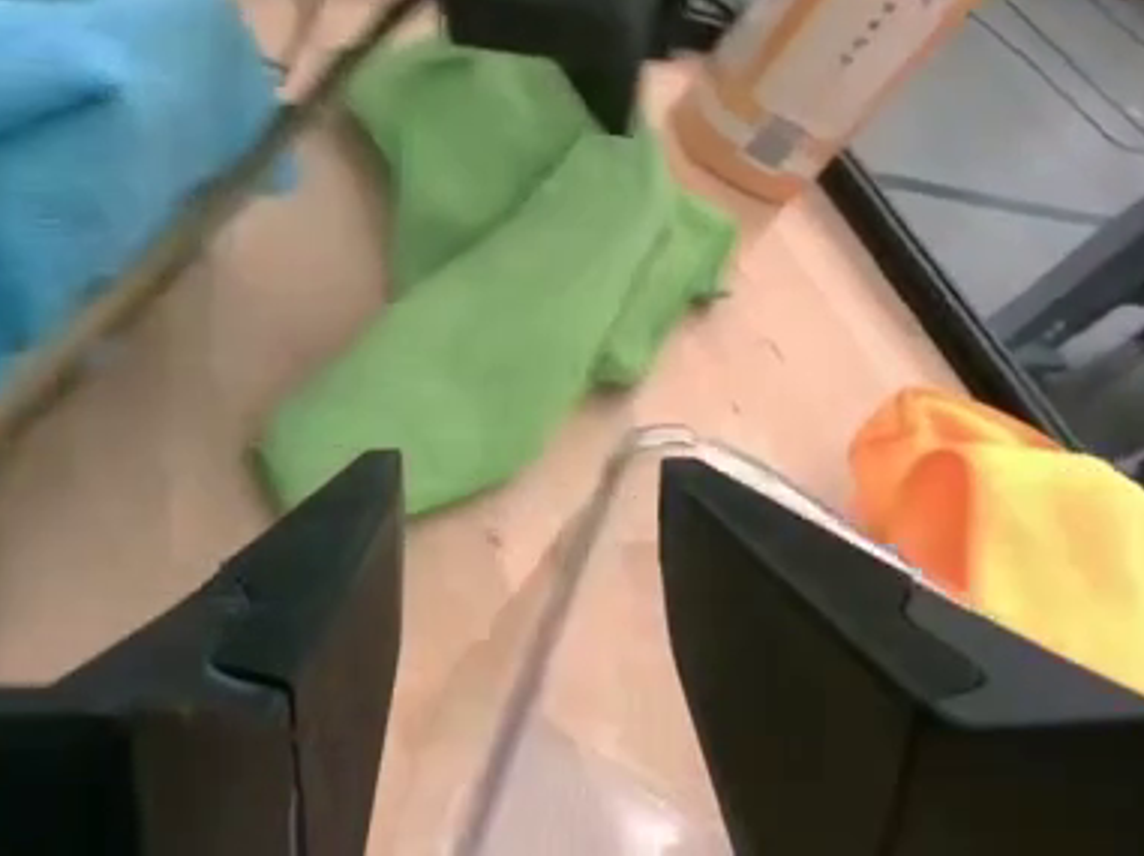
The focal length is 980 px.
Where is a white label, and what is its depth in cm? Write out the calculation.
Pixel: (878, 13)
Opposite edges: (809, 13), (890, 80)
Size in the image = √((890 - 809)² + (80 - 13)²) = 105 px
True size ≈ 4.9 cm
Distance from the camera = focal length · true size / size in the image = 980 · 4.9 / 105 = 45.7 cm
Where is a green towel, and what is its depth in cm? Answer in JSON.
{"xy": [556, 253], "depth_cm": 32.8}
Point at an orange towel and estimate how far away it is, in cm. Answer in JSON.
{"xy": [1013, 515], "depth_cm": 30.8}
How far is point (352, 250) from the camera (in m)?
0.34
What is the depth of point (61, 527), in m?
0.23
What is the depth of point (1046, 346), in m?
2.23
